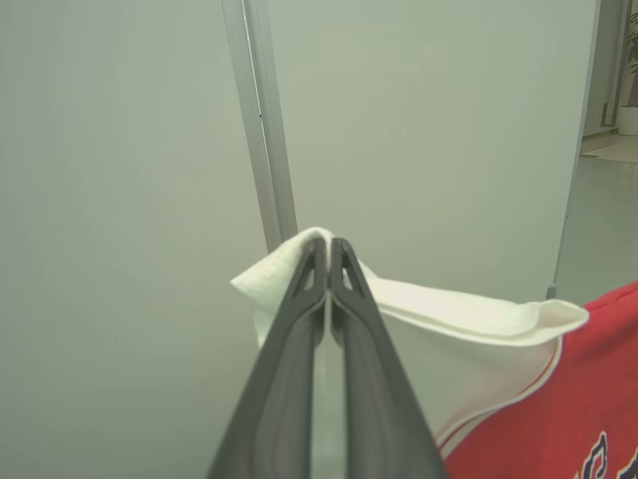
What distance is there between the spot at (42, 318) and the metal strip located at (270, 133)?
504 mm
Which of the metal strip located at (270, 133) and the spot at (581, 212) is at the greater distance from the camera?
The spot at (581, 212)
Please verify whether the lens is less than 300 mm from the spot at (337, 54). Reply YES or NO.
NO
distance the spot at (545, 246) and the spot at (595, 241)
1266 mm
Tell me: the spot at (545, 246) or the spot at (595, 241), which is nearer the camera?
The spot at (545, 246)
